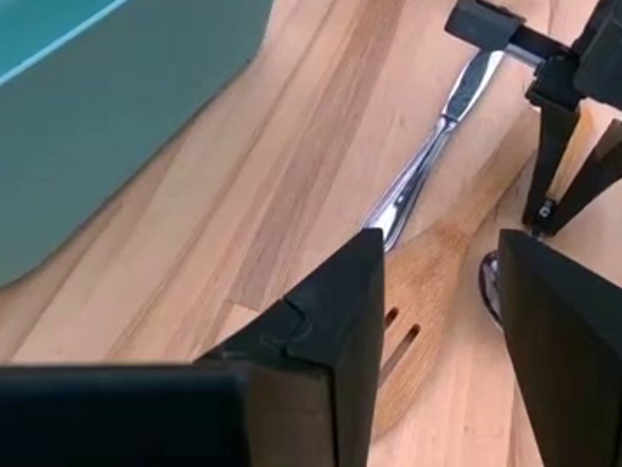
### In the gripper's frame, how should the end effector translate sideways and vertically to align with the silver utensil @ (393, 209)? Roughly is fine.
It's 1cm left and 7cm down.

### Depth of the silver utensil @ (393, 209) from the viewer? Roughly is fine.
The silver utensil @ (393, 209) sits about 30cm away.

